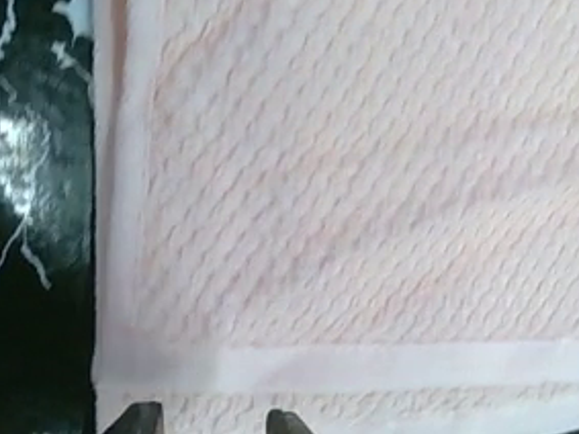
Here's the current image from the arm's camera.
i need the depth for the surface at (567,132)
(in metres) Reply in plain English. The surface at (567,132) sits 0.208m from the camera.
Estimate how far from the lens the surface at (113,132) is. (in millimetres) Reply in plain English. The distance between the lens and the surface at (113,132) is 156mm.
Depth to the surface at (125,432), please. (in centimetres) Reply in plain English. Looking through the camera, the surface at (125,432) is about 12.4cm away.
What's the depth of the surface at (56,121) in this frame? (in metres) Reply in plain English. The range from the camera to the surface at (56,121) is 0.153m.
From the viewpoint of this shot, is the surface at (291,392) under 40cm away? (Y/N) Y
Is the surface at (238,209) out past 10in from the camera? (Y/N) N
